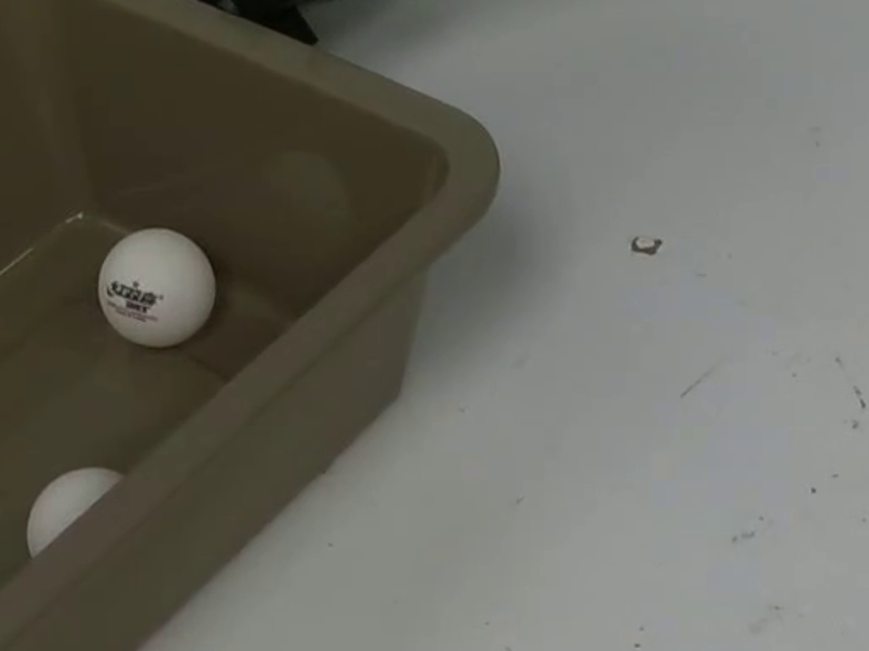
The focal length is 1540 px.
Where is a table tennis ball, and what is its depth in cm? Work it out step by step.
Pixel: (159, 280)
Opposite edges: (156, 229), (156, 346)
Span in the image = 346 - 229 = 117 px
True span ≈ 3.9 cm
Depth = focal length * true span / span in the image = 1540 * 3.9 / 117 = 51.3 cm
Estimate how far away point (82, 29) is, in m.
0.52
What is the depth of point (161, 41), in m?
0.49
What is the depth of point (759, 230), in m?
0.55
